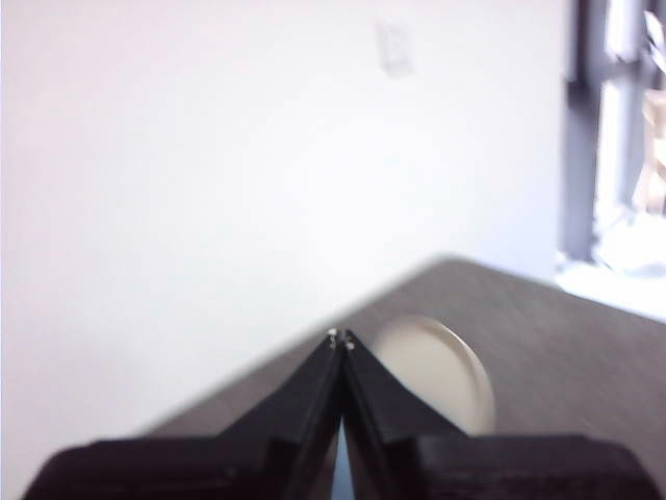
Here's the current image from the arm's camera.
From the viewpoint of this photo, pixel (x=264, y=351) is 38.2 inches away.
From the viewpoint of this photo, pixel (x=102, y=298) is 29.2 inches away.
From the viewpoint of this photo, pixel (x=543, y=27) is 50.7 inches away.
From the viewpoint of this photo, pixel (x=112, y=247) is 28.8 inches away.
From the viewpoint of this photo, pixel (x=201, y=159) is 30.9 inches away.
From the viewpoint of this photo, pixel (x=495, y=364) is 34.6 inches away.
